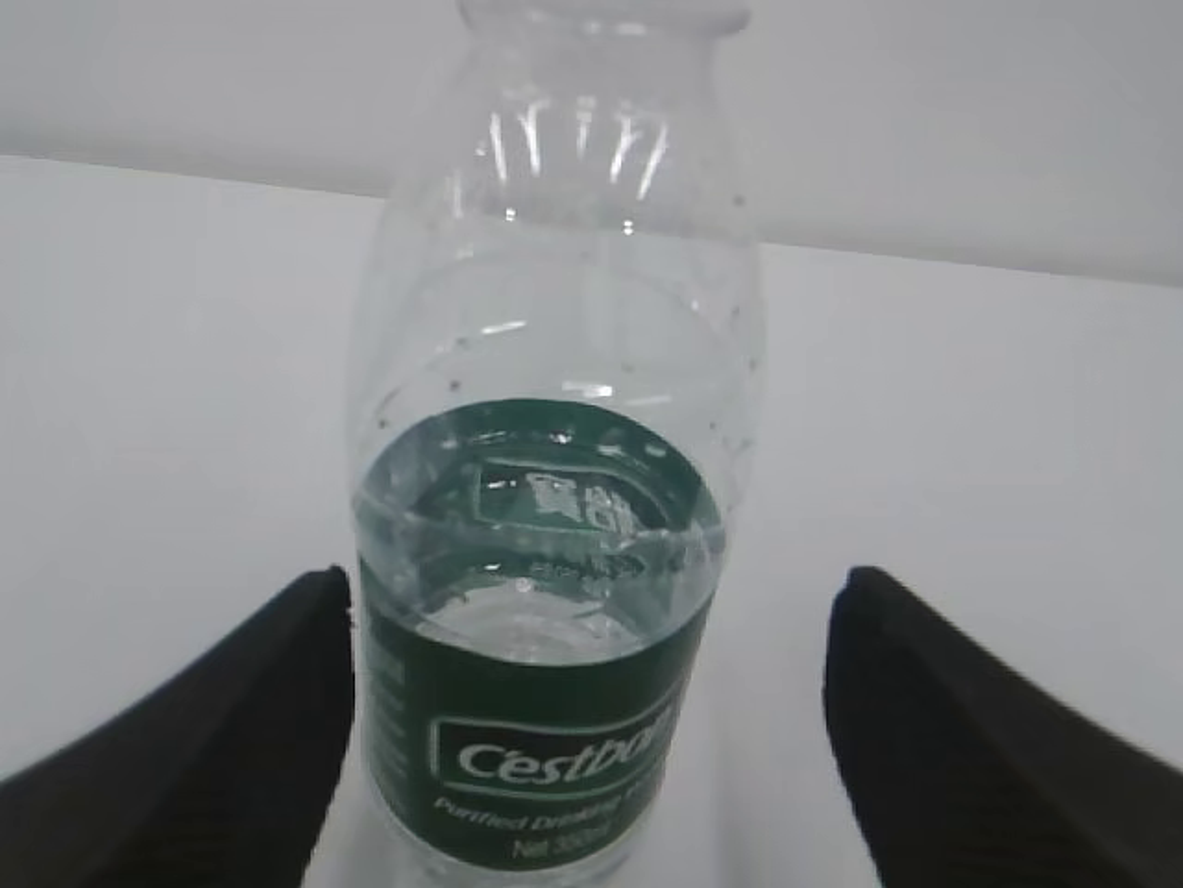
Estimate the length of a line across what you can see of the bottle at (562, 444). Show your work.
Actual size ≈ 12.6 cm
Opposite edges: (350, 444), (751, 444)
Size in the image = 751 − 350 = 401 px
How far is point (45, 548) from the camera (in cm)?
23.0
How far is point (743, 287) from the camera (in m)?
0.377
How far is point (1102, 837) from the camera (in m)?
0.063
